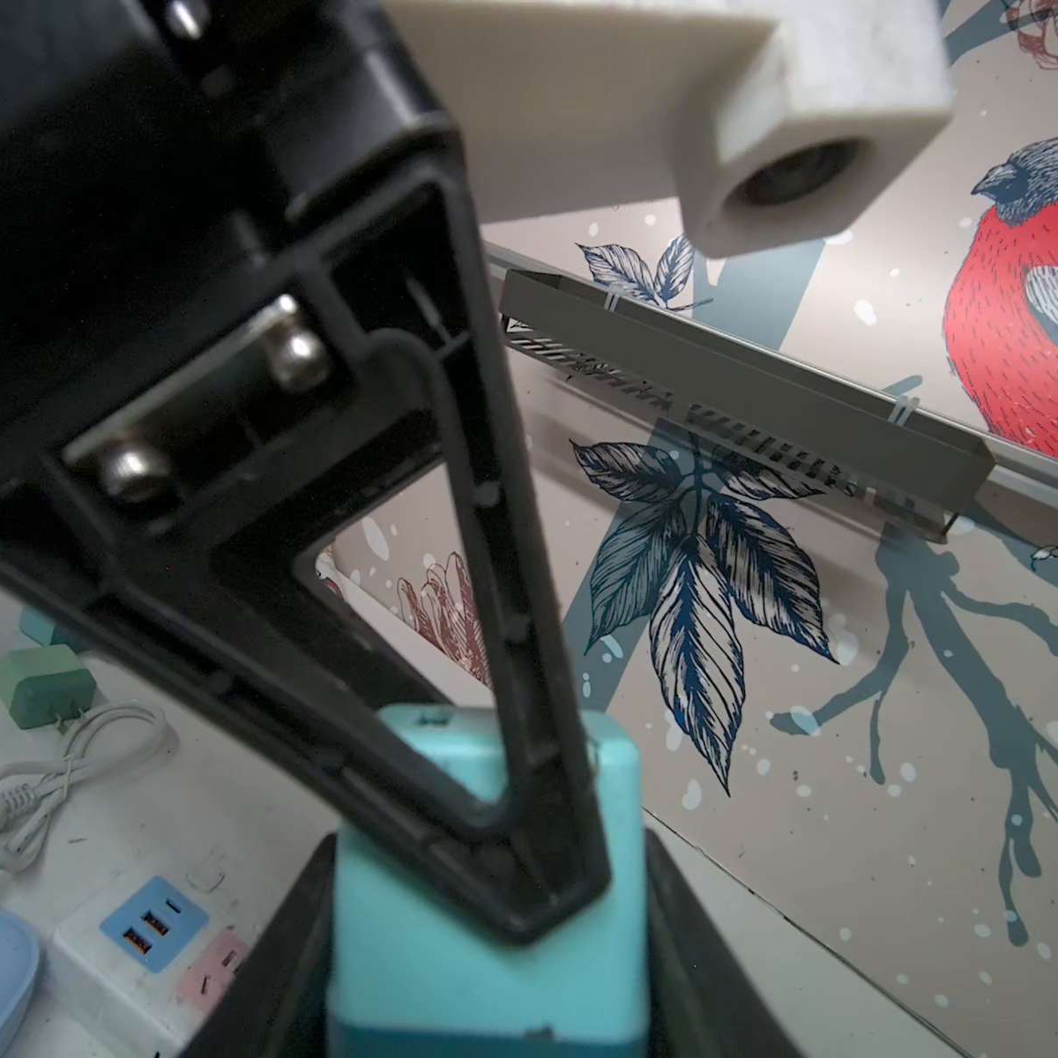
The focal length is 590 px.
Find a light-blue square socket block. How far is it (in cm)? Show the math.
Position in the image: (159, 920)
Edge pixels: (130, 899), (182, 949)
Size in the image = √((182 - 130)² + (949 - 899)²) = 72 px
Actual size ≈ 3.3 cm
Distance from the camera = focal length · actual size / size in the image = 590 · 3.3 / 72 = 27.0 cm
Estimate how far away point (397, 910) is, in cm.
7.3
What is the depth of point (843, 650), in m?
0.561
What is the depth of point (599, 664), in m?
0.668
